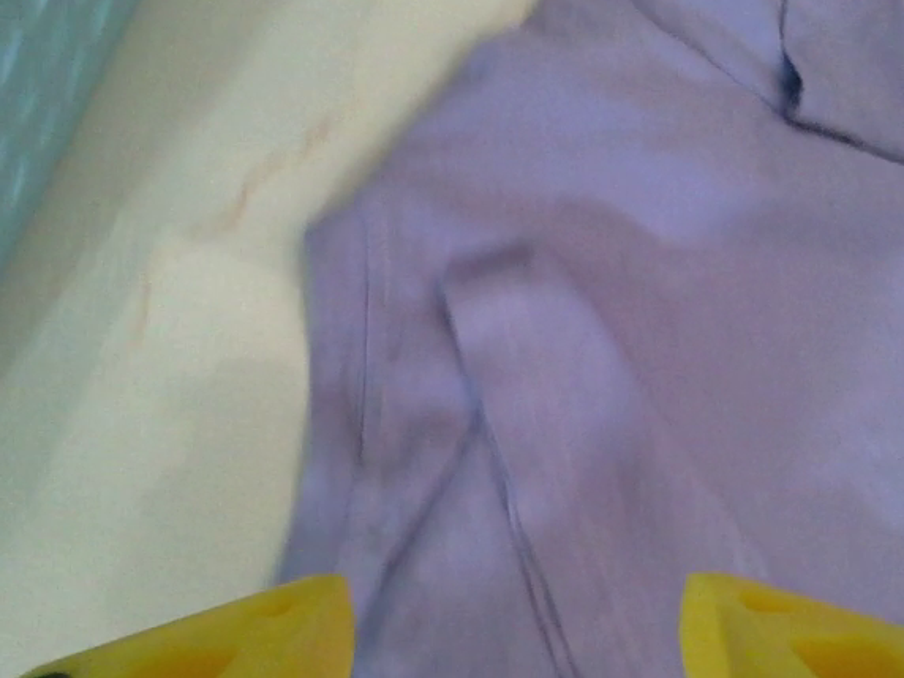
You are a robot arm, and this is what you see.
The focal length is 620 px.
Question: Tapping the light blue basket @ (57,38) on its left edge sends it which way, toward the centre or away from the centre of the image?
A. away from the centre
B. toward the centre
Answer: B.

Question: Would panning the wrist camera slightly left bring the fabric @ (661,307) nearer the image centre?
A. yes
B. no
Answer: B.

